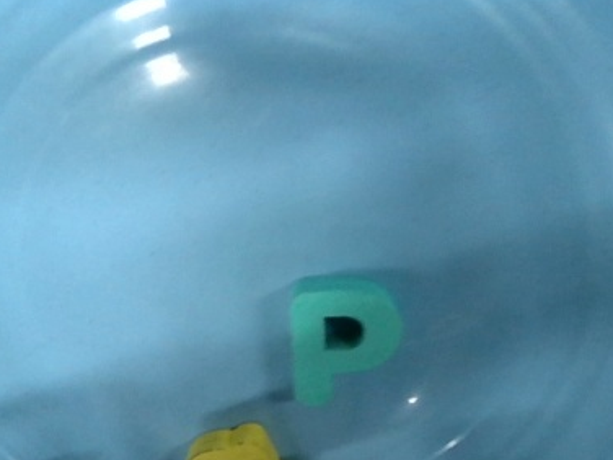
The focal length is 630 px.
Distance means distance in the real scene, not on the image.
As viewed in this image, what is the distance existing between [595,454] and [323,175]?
0.309 ft

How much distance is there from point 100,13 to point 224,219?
4.8 cm

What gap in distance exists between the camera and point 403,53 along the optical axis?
12.8cm

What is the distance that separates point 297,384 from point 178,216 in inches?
1.90

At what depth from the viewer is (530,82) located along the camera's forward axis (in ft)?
0.41

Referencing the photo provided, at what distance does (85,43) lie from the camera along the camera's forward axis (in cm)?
12.5

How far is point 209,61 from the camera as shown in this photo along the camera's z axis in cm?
12.9

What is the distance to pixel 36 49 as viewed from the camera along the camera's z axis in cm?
12.4

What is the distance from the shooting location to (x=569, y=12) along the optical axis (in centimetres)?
11.7

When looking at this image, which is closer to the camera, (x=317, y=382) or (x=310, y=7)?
(x=310, y=7)

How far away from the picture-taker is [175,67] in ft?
0.42

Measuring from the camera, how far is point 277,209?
0.14m

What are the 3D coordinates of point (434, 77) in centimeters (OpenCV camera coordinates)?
(2.6, -3.0, 12.9)

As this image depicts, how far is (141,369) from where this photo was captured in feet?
0.51

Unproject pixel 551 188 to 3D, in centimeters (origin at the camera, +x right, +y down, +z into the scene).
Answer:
(5.2, -0.9, 13.5)

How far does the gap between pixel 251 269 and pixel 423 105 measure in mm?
52

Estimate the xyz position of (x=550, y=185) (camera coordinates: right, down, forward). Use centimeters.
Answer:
(5.1, -0.9, 13.5)

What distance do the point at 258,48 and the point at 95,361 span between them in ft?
0.28

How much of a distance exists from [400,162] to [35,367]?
101mm

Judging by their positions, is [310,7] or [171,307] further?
[171,307]

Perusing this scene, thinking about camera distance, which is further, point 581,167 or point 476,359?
point 476,359
